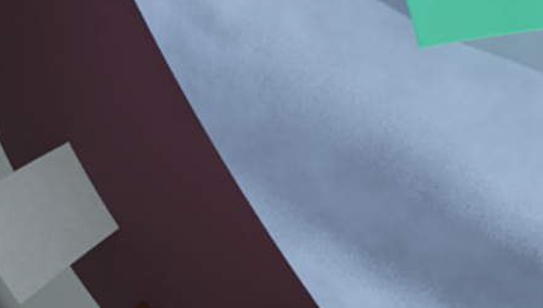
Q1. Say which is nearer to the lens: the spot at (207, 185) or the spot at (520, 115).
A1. The spot at (520, 115).

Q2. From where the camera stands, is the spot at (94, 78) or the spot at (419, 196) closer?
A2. The spot at (419, 196).

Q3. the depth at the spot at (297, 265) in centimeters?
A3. 35.0 cm.

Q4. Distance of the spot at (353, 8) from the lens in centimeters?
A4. 22.4 cm.

